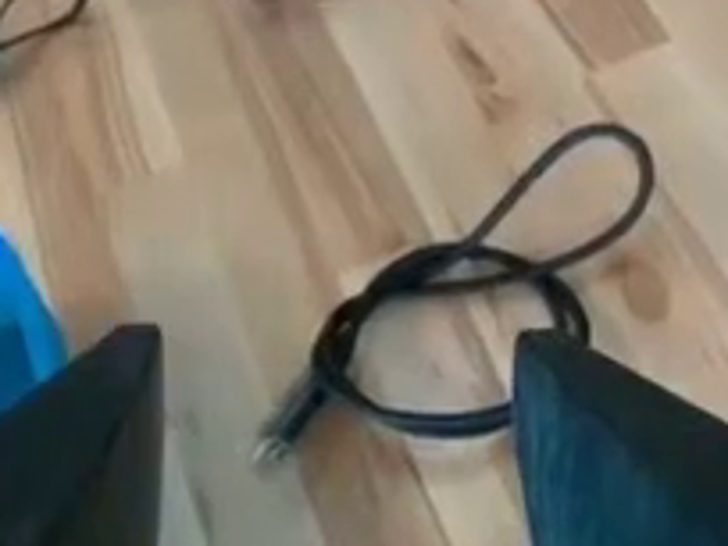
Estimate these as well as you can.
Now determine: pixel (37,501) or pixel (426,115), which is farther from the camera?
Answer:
That's pixel (426,115).
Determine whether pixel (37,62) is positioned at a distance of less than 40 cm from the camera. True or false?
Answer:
False
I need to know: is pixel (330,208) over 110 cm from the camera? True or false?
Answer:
False
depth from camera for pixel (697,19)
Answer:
52.9 cm or so.
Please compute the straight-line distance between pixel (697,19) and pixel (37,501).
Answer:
~50.5 cm
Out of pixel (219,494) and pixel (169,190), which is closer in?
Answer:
Pixel (219,494) is in front.
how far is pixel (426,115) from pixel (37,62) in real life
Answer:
It comes to 21.1 cm.
